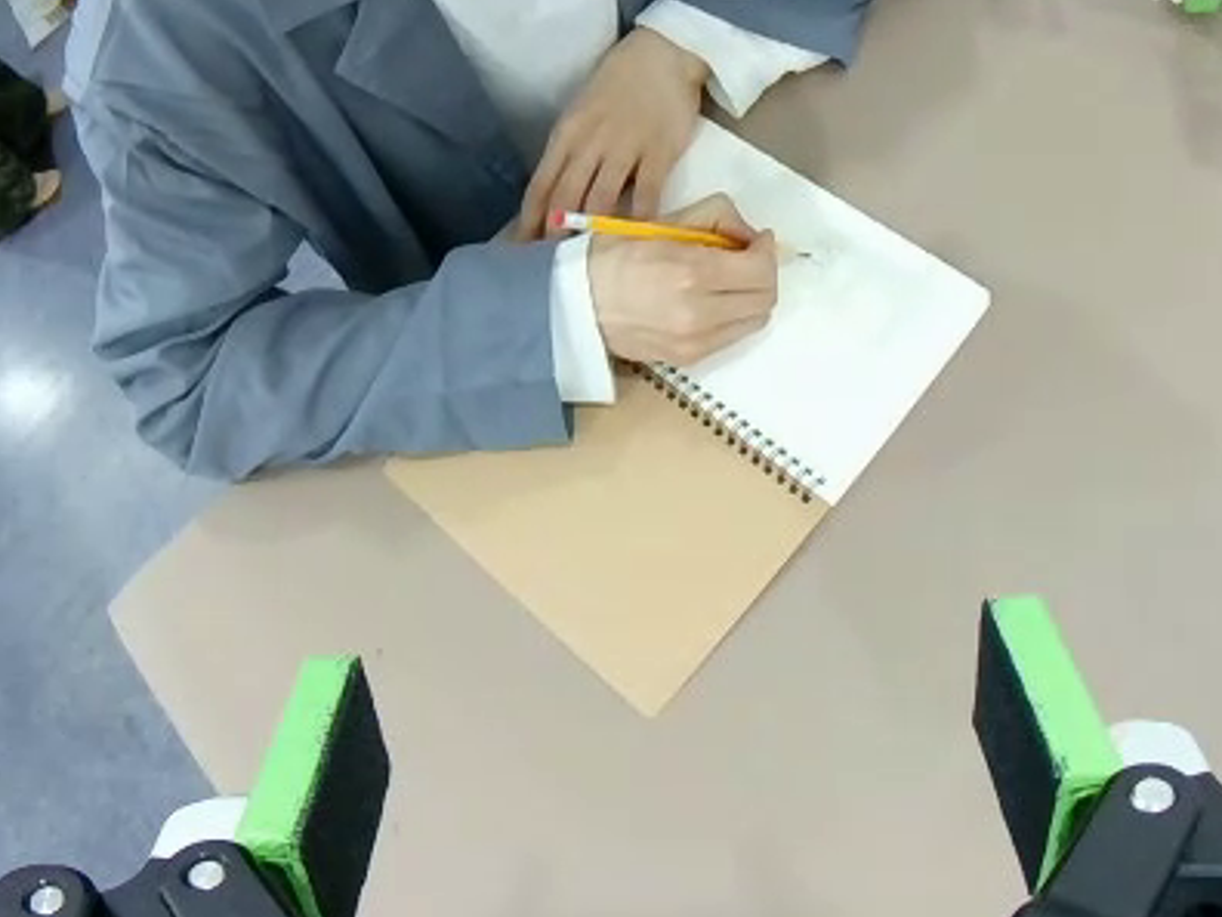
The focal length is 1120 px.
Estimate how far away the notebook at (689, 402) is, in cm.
60.5
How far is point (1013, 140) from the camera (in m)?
0.595
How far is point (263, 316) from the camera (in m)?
0.596
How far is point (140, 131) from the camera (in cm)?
52.1
